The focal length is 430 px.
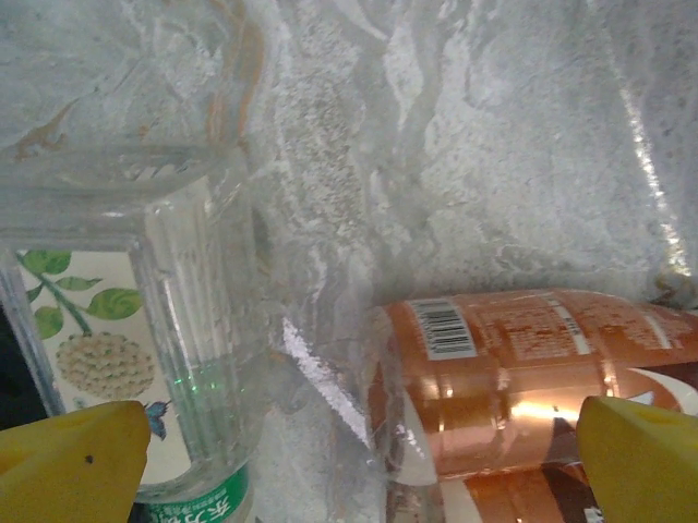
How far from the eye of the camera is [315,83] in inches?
5.72

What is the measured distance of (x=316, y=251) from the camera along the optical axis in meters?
0.165

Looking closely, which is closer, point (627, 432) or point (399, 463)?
point (627, 432)

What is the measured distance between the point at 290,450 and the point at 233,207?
117 millimetres

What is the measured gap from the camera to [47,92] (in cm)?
14.5

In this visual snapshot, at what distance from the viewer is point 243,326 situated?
17.5 cm

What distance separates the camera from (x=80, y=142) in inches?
5.91

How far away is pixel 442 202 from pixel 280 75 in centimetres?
7.2

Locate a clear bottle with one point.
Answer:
[185, 327]

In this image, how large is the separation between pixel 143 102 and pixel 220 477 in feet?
0.428

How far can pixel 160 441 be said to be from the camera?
11.8 centimetres

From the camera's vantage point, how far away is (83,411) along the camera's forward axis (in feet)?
0.274

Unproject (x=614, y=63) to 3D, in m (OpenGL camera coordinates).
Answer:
(0.089, 0.068, -0.145)

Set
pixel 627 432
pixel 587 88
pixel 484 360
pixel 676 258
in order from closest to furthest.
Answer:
pixel 627 432, pixel 484 360, pixel 587 88, pixel 676 258

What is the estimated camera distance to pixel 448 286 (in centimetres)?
17.1

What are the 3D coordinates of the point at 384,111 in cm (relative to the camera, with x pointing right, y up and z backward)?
(1.0, 5.2, -14.9)

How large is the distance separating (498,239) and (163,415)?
0.129 m

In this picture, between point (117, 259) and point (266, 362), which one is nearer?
point (117, 259)
